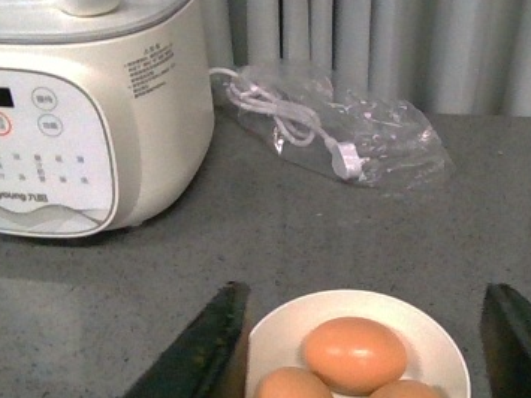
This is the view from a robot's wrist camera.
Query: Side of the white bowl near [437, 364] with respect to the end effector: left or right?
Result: Right
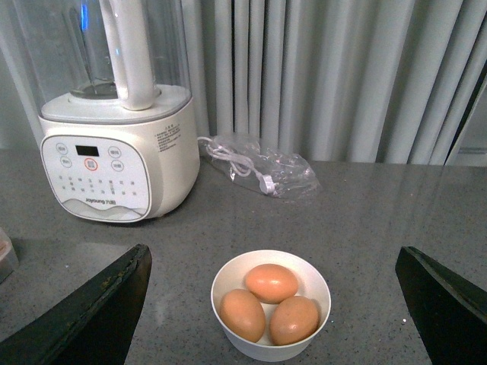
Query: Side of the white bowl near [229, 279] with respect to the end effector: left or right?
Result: Left
